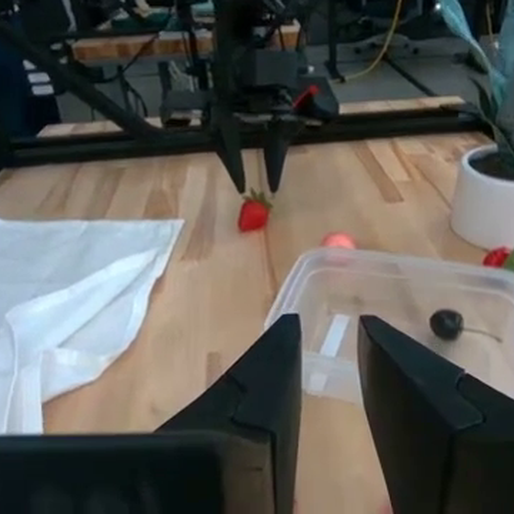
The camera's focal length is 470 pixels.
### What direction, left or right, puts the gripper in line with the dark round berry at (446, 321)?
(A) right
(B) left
A

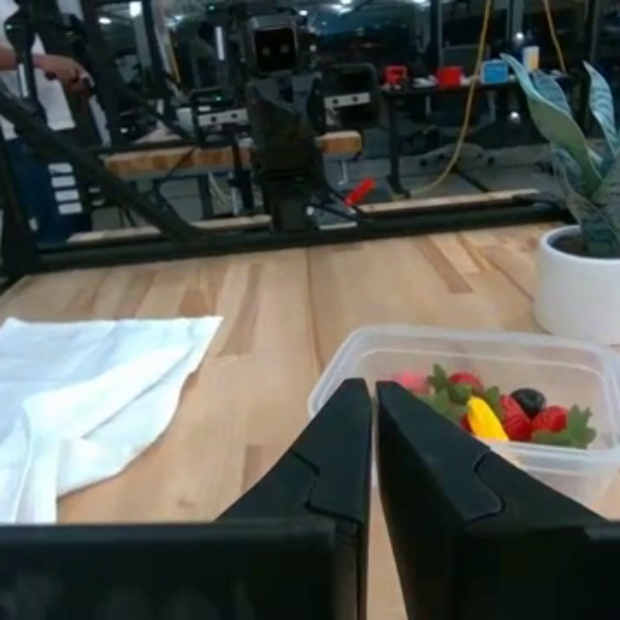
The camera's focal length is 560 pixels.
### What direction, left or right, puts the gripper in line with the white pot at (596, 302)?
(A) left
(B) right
B

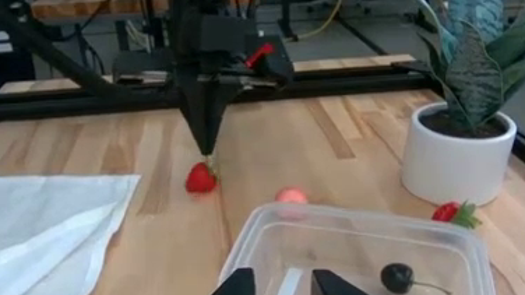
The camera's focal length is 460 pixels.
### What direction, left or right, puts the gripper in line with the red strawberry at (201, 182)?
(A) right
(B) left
B

